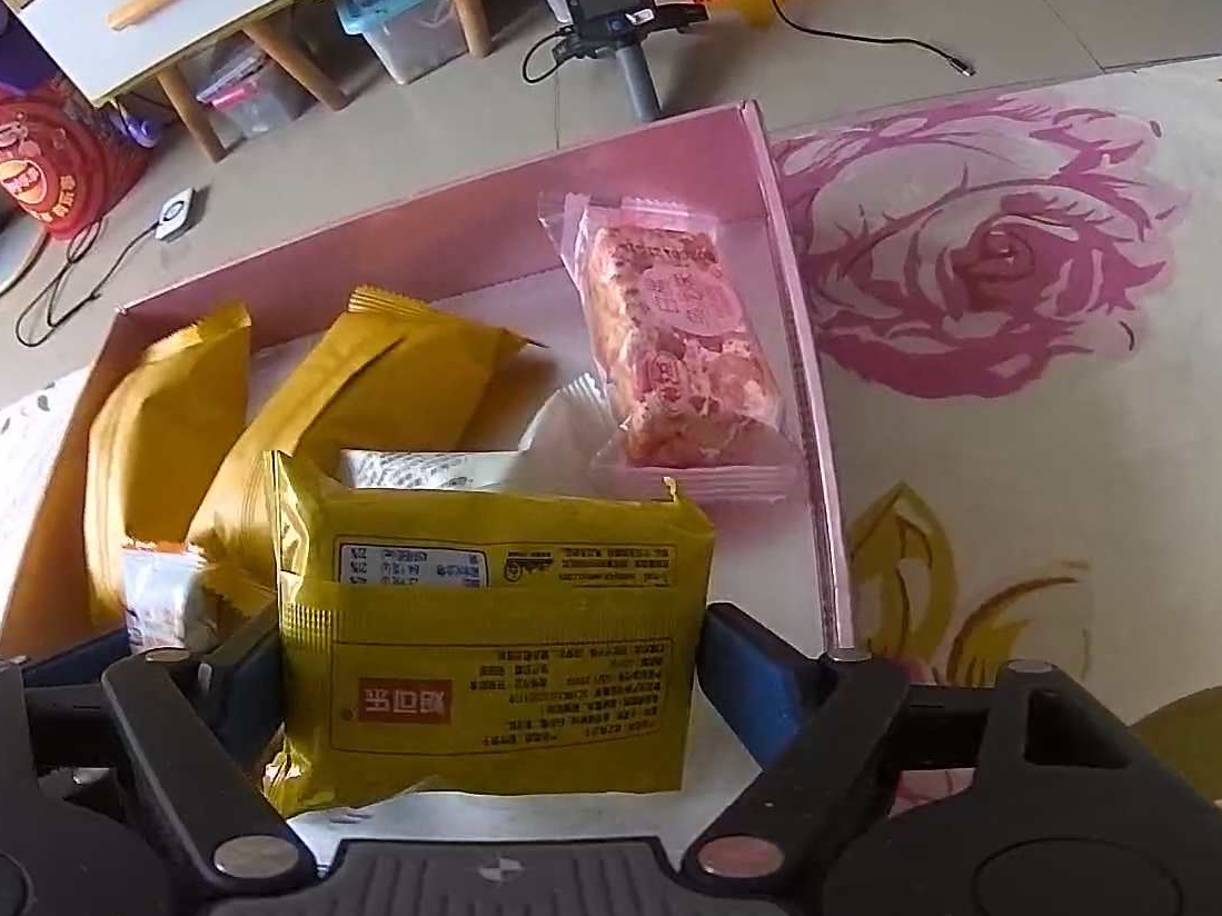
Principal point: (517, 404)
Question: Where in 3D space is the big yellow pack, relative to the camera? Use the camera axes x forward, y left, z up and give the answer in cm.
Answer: 11.8, 0.2, -3.2

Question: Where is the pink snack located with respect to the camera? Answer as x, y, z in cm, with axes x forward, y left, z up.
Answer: 19.6, -3.9, 1.7

